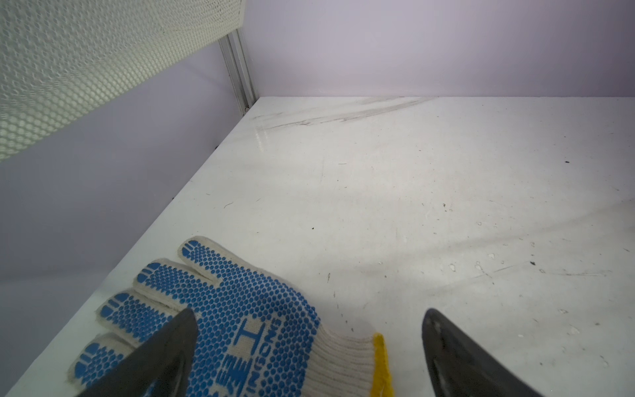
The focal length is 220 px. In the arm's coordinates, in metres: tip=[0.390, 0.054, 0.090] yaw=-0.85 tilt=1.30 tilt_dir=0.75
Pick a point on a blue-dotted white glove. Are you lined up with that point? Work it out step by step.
Blue-dotted white glove: pixel (268, 350)
Where the gripper would land if lowered vertically: (322, 365)
Gap right in the image ≈ -0.036 m
Gap up in the image ≈ 0.010 m
Image right, in the arm's axes = (cos(yaw), sin(yaw)) = (cos(-0.85), sin(-0.85)) = (0.660, -0.751)
Image up, in the arm's axes = (-sin(yaw), cos(yaw)) = (0.751, 0.660)
Move = gap right * image right + gap up * image up = -0.036 * (0.660, -0.751) + 0.010 * (0.751, 0.660) = (-0.016, 0.034) m
Goal = tip + move = (0.390, 0.054) + (-0.016, 0.034) = (0.374, 0.088) m
Length of the move = sqrt((-0.016)^2 + 0.034^2) = 0.038 m
Lined up (within 0.02 m)? 0.038 >= 0.02, so no
